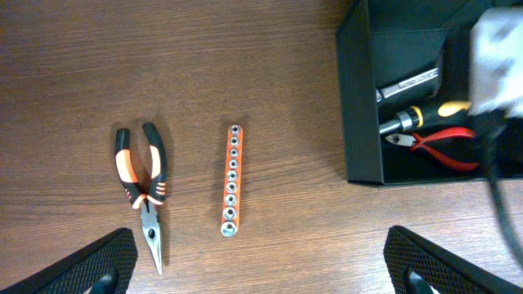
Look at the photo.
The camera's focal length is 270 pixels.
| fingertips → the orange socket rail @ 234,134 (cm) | 20.9 |
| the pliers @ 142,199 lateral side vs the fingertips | left |
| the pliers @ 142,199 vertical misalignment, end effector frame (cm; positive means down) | 10.5 |
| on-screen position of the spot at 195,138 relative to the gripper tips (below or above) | above |
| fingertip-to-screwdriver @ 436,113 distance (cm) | 28.0 |
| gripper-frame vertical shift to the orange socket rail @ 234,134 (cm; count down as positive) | 4.5 |
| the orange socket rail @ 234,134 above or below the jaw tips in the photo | above |
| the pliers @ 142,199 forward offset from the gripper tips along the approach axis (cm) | 16.2 |
